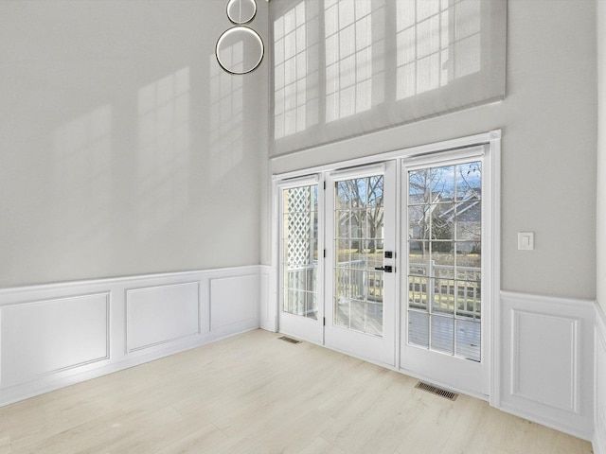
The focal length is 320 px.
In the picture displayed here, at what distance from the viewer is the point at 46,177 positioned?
9.02 ft

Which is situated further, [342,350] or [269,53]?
[269,53]

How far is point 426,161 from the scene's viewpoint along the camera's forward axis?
2.83 metres

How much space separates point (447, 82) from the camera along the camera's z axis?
2703 mm

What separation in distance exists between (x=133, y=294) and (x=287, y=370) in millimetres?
1711

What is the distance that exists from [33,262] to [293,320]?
2.67 m

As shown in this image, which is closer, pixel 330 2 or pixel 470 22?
pixel 470 22

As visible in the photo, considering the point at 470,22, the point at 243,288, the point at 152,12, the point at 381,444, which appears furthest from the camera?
the point at 243,288

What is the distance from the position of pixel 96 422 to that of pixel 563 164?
3.72m

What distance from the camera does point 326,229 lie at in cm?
369

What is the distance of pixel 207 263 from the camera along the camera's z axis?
3.88 metres

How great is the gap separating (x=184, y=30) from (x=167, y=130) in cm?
117

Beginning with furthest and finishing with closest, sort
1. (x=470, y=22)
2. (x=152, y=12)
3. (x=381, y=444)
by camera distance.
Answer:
(x=152, y=12)
(x=470, y=22)
(x=381, y=444)

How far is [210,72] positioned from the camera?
12.6 ft

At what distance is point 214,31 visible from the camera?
3863 millimetres

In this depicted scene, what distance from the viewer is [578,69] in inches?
84.2

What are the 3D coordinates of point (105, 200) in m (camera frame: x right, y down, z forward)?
(-1.88, -0.26, 3.08)

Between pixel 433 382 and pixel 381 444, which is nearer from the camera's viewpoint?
pixel 381 444

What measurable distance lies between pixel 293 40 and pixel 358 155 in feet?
6.04

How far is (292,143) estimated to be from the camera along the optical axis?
157 inches

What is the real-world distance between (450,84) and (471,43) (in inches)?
12.7

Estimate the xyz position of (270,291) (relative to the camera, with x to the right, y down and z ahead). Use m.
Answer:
(-0.43, 0.86, 4.29)

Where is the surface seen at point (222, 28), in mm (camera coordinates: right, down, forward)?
(-982, -2407, 3926)
